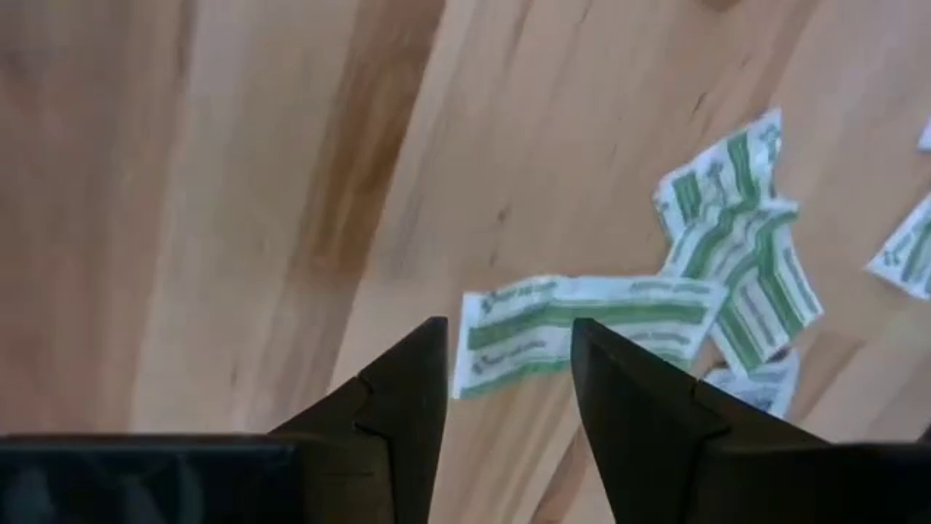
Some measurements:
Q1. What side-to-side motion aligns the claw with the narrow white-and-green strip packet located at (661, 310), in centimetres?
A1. 5.2 centimetres right

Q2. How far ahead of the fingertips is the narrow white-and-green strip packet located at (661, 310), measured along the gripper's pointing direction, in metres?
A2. around 0.043 metres

